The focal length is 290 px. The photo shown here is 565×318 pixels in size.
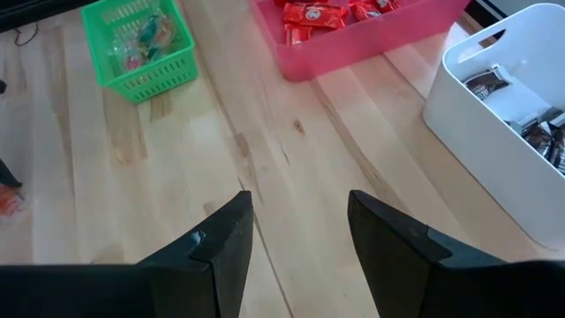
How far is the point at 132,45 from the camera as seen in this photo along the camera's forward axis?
36.8 centimetres

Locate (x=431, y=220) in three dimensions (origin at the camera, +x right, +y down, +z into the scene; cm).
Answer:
(14.1, 5.9, 26.7)

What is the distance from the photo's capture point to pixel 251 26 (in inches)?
16.01

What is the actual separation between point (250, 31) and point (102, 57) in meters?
0.19

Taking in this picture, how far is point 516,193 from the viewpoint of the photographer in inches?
9.47

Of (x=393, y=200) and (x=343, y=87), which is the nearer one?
(x=393, y=200)

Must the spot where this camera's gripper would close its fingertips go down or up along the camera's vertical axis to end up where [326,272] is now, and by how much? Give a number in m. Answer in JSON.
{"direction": "down", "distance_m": 0.085}

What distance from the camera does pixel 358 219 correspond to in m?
0.10

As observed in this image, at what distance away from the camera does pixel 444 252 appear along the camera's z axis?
63 mm

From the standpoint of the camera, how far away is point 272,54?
0.38 metres

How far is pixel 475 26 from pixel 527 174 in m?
0.24

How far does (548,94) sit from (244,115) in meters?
0.33

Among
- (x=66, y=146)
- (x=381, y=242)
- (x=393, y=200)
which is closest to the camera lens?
(x=381, y=242)

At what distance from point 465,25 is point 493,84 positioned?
0.11 m

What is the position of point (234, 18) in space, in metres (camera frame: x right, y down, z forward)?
(-0.068, -0.201, 0.417)

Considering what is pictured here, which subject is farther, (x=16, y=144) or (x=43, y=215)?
(x=16, y=144)

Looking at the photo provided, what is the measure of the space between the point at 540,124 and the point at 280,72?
0.27m

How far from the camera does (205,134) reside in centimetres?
33.3

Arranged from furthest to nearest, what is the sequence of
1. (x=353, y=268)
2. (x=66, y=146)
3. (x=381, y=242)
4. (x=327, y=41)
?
(x=66, y=146) → (x=327, y=41) → (x=353, y=268) → (x=381, y=242)

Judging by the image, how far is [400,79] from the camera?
341mm

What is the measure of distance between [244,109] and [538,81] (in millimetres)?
321

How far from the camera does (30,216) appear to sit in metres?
0.31

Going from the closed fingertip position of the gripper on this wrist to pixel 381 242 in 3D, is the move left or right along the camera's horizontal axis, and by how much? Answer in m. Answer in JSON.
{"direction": "right", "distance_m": 0.018}

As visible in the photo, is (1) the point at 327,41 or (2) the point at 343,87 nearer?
(1) the point at 327,41

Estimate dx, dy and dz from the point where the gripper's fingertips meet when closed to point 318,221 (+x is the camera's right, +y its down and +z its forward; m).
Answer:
(0.025, 0.043, 0.168)

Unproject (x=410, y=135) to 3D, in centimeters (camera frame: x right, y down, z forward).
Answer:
(13.9, -2.3, 30.9)

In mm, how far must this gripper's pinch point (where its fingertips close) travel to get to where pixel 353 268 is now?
176
